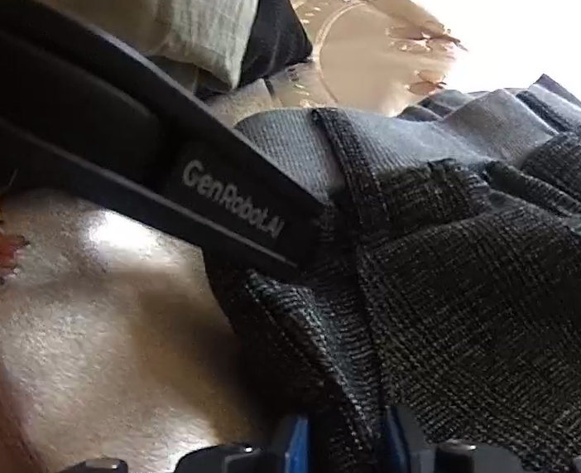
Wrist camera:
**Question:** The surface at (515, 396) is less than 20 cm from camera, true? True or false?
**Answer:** True

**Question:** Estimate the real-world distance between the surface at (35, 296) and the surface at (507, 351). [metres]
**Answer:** Roughly 0.139 m.

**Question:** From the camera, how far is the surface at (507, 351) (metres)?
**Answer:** Roughly 0.156 m from the viewpoint.

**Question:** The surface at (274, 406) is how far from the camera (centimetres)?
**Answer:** The surface at (274, 406) sits about 15.2 cm away.

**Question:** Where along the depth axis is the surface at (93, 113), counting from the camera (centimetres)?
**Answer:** Depth: 7.5 cm.

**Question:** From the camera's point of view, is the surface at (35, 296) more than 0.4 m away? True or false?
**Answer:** False

